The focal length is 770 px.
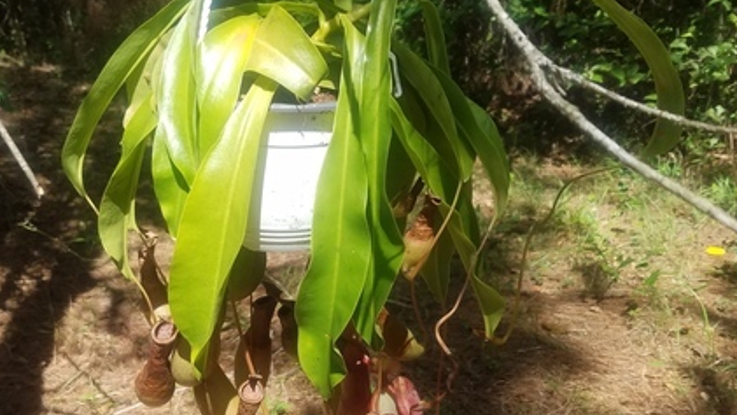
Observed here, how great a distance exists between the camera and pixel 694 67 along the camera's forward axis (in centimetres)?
399

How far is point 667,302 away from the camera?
2.99 metres

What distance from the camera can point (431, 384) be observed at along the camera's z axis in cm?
261

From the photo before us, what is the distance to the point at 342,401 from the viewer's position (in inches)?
38.0

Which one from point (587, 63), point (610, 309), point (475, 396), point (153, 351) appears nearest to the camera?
point (153, 351)

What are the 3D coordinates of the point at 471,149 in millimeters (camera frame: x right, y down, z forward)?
(120, -67, 904)

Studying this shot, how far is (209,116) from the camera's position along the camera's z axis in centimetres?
83

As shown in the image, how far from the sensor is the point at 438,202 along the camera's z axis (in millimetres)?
939

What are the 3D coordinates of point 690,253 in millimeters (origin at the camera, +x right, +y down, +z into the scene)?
(1370, 196, 3346)

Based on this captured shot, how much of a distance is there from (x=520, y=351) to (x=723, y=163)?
1.97 meters

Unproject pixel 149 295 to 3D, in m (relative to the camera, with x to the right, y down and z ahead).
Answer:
(-0.29, 0.12, 0.99)

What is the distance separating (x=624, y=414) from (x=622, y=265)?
2.67 feet

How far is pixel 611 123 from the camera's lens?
4.27m

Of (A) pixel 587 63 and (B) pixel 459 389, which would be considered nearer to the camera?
(B) pixel 459 389

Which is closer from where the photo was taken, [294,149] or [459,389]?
[294,149]

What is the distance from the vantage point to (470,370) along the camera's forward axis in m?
2.69

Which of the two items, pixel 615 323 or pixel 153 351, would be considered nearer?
pixel 153 351

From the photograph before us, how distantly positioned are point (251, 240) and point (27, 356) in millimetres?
2217

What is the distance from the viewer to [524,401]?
252cm

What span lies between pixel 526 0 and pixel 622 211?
1132 mm

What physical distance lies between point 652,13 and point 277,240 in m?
3.82

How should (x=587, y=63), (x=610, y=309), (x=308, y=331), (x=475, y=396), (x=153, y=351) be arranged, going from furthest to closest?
(x=587, y=63) > (x=610, y=309) > (x=475, y=396) > (x=153, y=351) > (x=308, y=331)

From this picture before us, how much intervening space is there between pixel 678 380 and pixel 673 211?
47.3 inches
